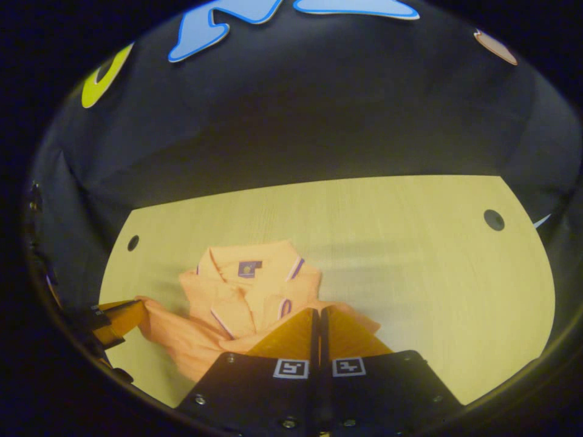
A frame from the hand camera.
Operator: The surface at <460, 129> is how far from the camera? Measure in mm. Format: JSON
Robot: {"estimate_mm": 225}
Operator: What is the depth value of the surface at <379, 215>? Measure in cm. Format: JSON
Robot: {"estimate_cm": 32.4}
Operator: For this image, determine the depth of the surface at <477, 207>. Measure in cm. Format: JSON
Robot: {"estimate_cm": 26.9}
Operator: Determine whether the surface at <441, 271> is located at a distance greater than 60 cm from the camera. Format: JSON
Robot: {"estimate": false}
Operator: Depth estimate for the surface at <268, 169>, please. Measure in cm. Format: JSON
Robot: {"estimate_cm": 39.6}
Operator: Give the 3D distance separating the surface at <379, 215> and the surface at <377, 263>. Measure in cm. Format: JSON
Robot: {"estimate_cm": 10.6}
